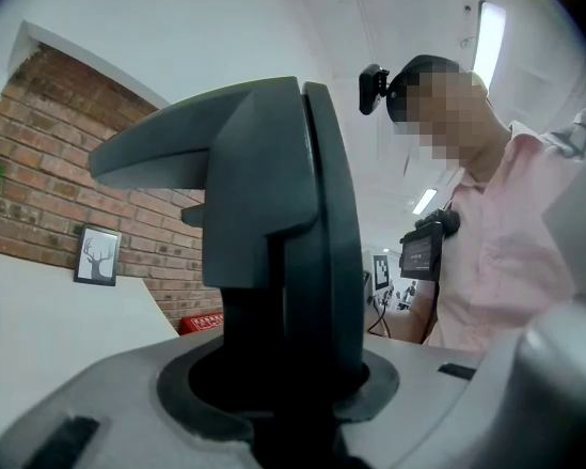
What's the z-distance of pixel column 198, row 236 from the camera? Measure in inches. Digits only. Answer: 29.3
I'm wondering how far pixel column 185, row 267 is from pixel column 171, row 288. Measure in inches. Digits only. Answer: 5.2
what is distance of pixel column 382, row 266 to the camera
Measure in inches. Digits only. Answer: 9.1
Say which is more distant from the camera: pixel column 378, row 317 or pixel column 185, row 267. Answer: pixel column 185, row 267
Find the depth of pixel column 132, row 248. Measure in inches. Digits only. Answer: 18.4
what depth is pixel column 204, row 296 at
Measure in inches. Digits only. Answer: 32.9
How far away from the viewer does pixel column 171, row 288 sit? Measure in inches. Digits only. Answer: 25.4
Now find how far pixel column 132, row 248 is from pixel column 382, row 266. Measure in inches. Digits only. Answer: 32.1
